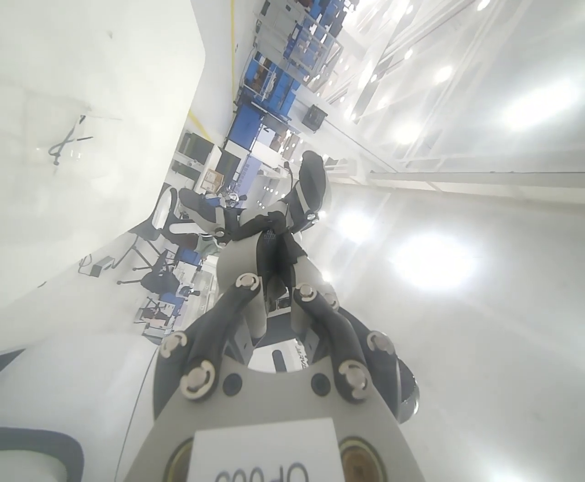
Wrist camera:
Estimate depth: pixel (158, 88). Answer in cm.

Close to 47.2 cm.

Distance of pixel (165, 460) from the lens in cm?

Depth: 4.5 cm.

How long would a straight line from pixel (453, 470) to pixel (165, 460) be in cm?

Around 559.2 cm, point to point.

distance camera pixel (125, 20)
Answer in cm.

It's about 30.6 cm away.

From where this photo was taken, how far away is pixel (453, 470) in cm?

About 325.8 cm.

